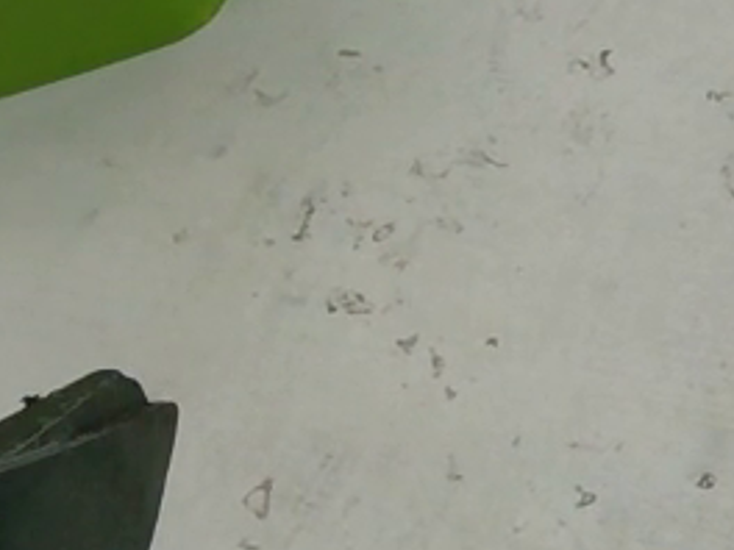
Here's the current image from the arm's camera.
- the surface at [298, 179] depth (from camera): 20.0 inches
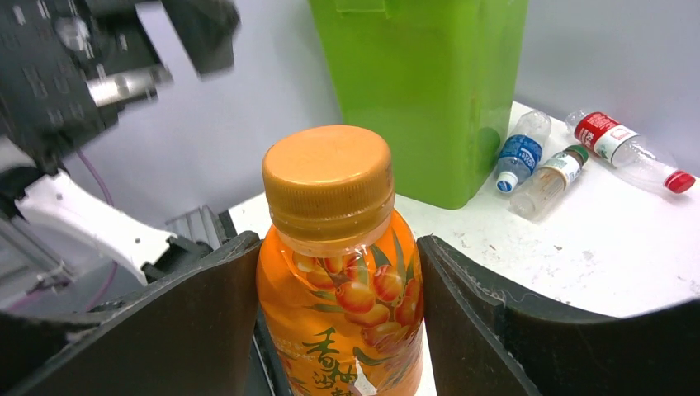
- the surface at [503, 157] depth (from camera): 24.7 inches
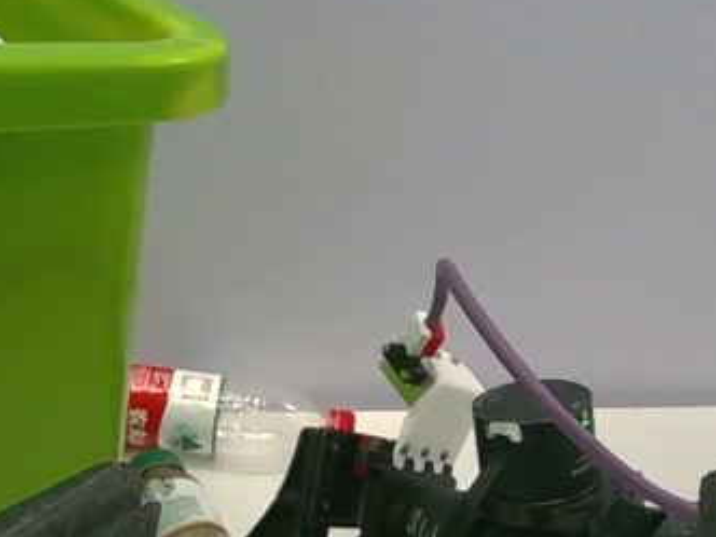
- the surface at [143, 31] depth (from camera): 12.8 inches
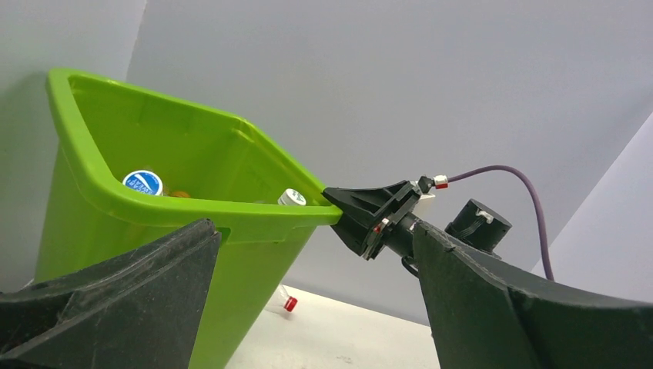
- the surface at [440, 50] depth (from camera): 28.9 inches
